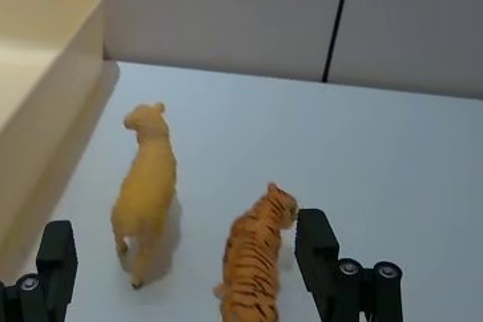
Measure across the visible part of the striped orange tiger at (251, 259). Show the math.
Physical span ≈ 2.5 cm
Endpoints: (223, 255), (278, 264)
Apparent span = √((278 − 223)² + (264 − 255)²) = 56 px
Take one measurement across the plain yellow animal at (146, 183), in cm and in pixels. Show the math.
Physical span ≈ 10.1 cm
Endpoints: (132, 285), (158, 103)
Apparent span = √((158 − 132)² + (285 − 103)²) = 184 px
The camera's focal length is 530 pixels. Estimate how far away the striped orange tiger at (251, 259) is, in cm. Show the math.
Depth = focal length × physical span / apparent span = 530 × 2.5 / 56 = 23.7 cm
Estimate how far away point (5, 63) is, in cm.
45.4
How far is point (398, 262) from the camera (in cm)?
29.6
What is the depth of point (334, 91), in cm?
44.6
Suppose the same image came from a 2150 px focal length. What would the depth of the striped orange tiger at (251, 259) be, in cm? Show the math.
Depth = focal length × physical span / apparent span = 2150 × 2.5 / 56 = 96.0 cm
